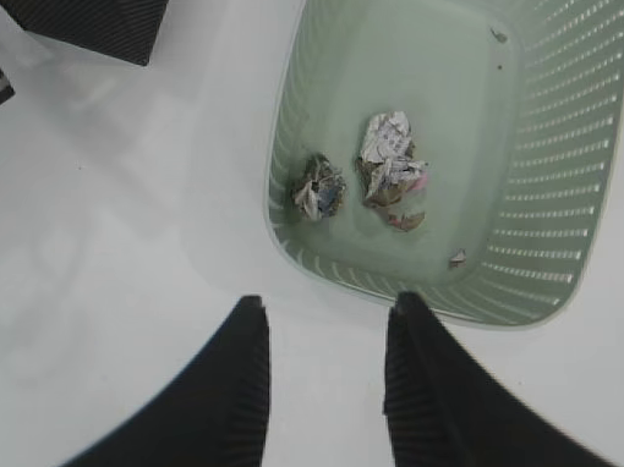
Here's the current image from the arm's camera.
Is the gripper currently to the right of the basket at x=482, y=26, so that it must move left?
no

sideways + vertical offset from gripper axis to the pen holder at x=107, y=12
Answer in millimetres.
left 97 mm / up 31 mm

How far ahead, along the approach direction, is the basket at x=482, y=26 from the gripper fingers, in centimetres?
~28.7 cm

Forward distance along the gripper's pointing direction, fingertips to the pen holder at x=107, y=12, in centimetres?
~18.9 cm

